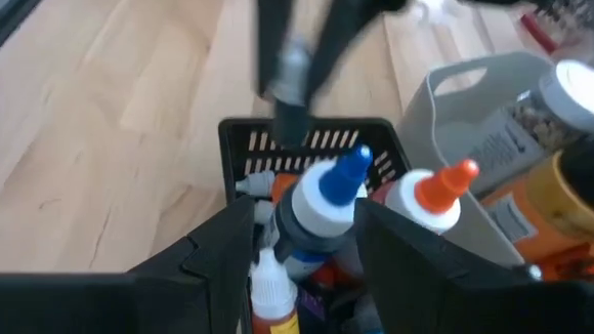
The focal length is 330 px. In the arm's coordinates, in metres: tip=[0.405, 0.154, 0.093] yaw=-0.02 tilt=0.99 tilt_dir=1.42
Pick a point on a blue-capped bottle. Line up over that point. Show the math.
Blue-capped bottle: at (326, 196)
Spot straight below the gripper: (291, 239)
Error right in the picture ≈ 0.008 m
Error up in the picture ≈ 0.009 m
Picture right, in the arm's axes = (cos(yaw), sin(yaw)) = (cos(-0.02), sin(-0.02)) = (1.000, -0.020)
Picture up, in the arm's axes = (-sin(yaw), cos(yaw)) = (0.020, 1.000)
Move = error right · picture right + error up · picture up = 0.008 · (1.000, -0.020) + 0.009 · (0.020, 1.000) = (0.008, 0.009) m
Target = tip + move = (0.405, 0.154) + (0.008, 0.009) = (0.413, 0.163) m
Length of the move = √(0.008² + 0.009²) = 0.012 m
Already lined up (within 0.02 m)? 0.012 < 0.02, so yes
